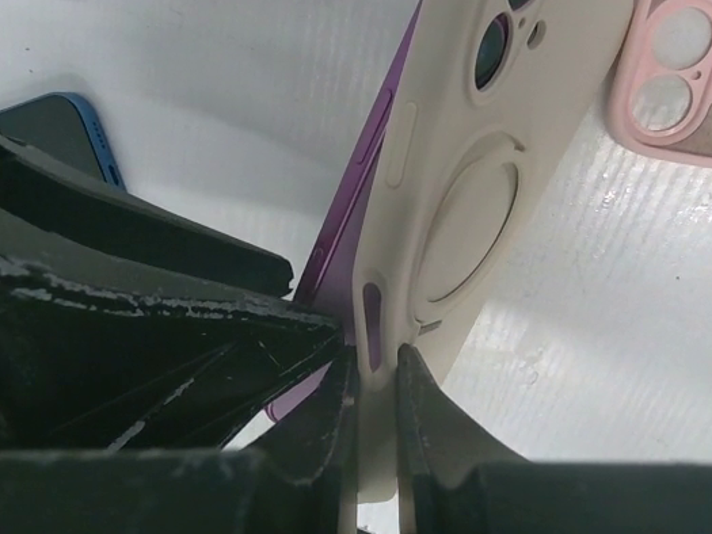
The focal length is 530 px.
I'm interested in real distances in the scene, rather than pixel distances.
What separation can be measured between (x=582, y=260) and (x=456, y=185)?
0.065 m

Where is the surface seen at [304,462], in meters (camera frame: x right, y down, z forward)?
(-0.007, 0.027, 0.071)

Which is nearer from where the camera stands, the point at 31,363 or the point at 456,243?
the point at 31,363

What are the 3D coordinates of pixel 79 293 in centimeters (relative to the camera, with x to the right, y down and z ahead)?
(-4.2, 0.4, 8.2)

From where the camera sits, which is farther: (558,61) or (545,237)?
(545,237)

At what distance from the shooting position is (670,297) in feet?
0.542

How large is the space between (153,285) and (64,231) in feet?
0.126

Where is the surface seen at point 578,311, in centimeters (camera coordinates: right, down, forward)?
(7.6, 1.5, 17.6)

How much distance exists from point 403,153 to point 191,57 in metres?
0.115

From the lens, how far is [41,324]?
0.265ft

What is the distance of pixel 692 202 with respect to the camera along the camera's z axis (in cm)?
15.6

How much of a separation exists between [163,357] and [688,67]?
0.516 feet

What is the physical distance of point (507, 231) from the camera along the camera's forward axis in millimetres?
165

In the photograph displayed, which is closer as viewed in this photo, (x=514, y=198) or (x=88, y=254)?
(x=88, y=254)

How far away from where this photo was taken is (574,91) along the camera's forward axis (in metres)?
0.151

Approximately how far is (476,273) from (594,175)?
0.158ft

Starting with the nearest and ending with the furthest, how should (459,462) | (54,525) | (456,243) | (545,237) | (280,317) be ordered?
(54,525) → (459,462) → (280,317) → (456,243) → (545,237)

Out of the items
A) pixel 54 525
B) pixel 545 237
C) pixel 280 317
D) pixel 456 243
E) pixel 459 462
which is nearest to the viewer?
pixel 54 525

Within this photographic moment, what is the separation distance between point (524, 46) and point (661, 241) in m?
0.080

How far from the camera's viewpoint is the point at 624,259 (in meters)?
0.167

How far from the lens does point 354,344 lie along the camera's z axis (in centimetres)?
14.0

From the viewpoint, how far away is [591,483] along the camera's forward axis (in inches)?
1.24

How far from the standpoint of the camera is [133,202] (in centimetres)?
13.1
